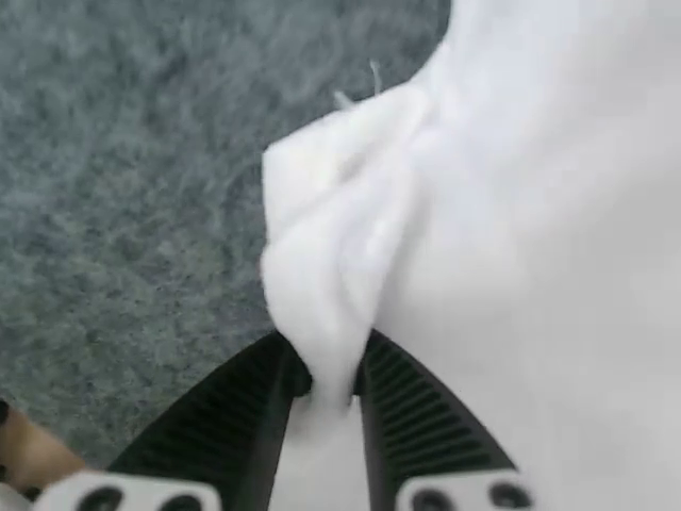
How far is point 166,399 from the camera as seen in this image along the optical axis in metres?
0.139

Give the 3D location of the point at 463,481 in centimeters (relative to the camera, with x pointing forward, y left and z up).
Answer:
(7.4, -1.9, -3.5)

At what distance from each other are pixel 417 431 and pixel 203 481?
0.128 ft

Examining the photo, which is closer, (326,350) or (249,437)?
(249,437)

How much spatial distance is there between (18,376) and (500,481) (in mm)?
128

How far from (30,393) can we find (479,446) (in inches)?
4.83

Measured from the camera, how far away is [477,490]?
0.238 ft

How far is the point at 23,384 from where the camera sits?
13.6cm

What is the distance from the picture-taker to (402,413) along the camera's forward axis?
0.096m

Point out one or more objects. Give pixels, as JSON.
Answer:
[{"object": "long white cotton shirt", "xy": [533, 213]}]

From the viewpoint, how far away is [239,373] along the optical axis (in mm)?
107

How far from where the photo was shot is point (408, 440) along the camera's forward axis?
0.089m

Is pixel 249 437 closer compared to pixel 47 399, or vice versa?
pixel 249 437

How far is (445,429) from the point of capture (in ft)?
0.301

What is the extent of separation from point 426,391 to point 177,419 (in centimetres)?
5.0

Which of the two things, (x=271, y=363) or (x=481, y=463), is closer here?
(x=481, y=463)

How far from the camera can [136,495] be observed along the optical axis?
7.0 centimetres

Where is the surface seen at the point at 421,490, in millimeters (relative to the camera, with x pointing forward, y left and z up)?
(72, -13, -36)
